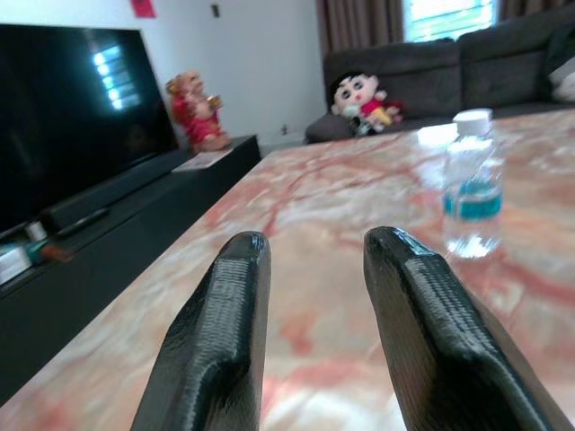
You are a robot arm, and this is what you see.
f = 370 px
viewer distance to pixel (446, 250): 0.395 m
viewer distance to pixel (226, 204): 0.680 m
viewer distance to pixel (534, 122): 0.776 m
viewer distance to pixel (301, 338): 0.322 m
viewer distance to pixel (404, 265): 0.073 m
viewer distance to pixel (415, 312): 0.063 m
